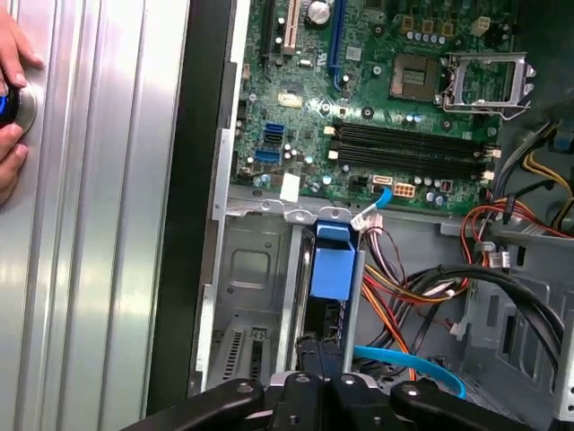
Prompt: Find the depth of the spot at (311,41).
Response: 32.2 centimeters

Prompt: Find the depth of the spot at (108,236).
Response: 34.0 centimeters

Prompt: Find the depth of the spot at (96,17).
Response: 33.0 centimeters

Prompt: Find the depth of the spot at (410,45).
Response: 32.5 centimeters

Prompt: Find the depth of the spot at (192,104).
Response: 16.6 centimeters

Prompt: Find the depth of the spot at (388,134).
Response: 32.2 centimeters

